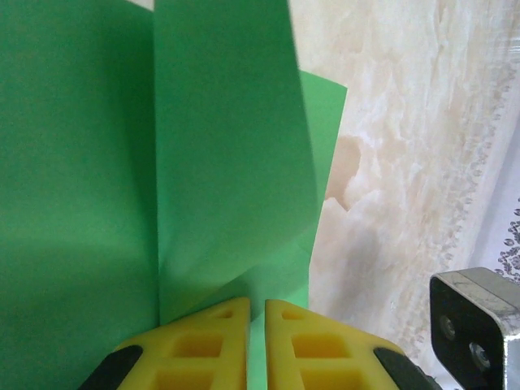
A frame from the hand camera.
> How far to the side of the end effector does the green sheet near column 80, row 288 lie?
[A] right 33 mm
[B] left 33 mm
B
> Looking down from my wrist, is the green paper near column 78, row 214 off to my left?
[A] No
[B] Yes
B
